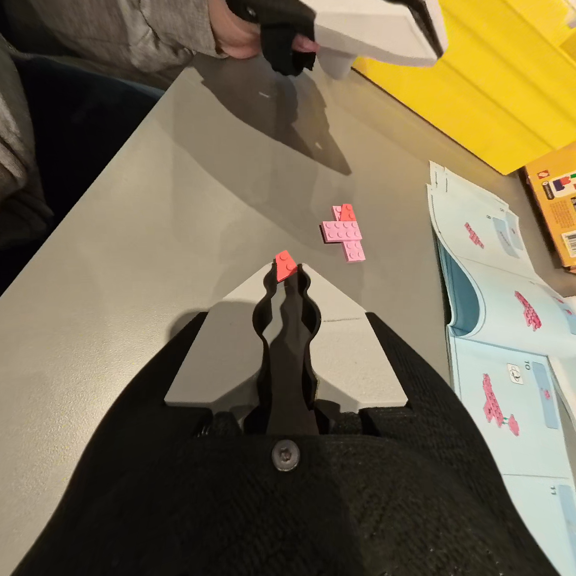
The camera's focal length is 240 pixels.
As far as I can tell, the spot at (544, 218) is 32 centimetres from the camera.
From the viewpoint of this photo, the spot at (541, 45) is 21 centimetres away.
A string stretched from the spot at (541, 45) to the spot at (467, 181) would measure 12 centimetres.
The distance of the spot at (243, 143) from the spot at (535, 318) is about 27 centimetres.
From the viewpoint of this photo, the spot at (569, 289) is 30 centimetres away.
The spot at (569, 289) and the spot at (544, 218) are 9 centimetres apart.
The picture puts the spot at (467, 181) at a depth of 29 centimetres.
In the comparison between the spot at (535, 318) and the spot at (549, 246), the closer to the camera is the spot at (535, 318).
